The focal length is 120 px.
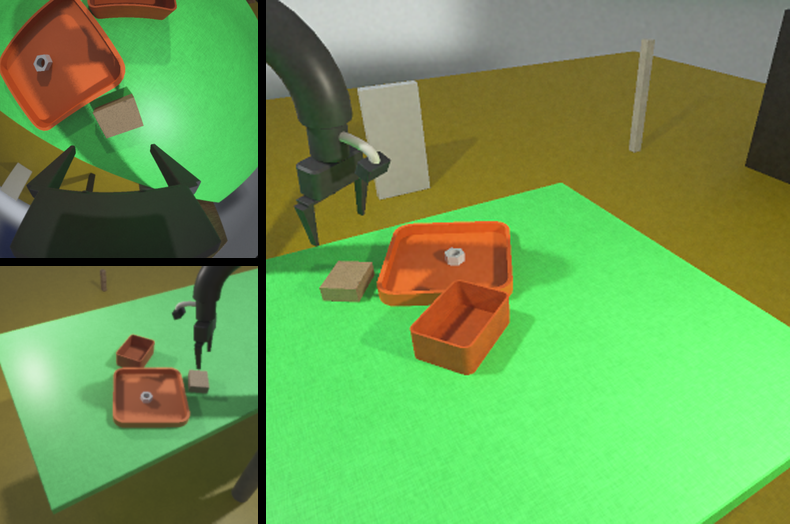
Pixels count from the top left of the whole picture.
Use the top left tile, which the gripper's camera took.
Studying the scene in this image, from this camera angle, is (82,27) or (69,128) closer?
(82,27)

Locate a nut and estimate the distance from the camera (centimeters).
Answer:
[39, 61], 15.5 centimeters

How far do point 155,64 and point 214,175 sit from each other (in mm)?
542

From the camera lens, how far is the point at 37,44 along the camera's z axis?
5.59 inches

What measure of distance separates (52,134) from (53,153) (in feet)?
4.11

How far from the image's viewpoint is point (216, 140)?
1.024ft

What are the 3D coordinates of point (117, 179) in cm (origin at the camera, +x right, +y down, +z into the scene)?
(-14.8, 70.3, 153.3)

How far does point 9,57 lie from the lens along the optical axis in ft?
0.44

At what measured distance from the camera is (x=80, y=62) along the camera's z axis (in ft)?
0.59

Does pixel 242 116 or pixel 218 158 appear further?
pixel 218 158

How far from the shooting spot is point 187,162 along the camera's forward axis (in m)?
0.34

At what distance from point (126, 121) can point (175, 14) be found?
24.5 centimetres

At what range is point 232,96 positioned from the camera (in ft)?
0.79

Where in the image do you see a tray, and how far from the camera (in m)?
(69, 66), 0.179 m

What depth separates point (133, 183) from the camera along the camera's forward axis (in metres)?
1.61

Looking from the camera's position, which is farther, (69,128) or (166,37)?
(69,128)

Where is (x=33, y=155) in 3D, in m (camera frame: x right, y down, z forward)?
(-1.315, 0.377, 1.228)

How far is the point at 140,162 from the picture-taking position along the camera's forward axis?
0.32m

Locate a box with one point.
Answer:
(118, 116)

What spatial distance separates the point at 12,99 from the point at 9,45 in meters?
0.14
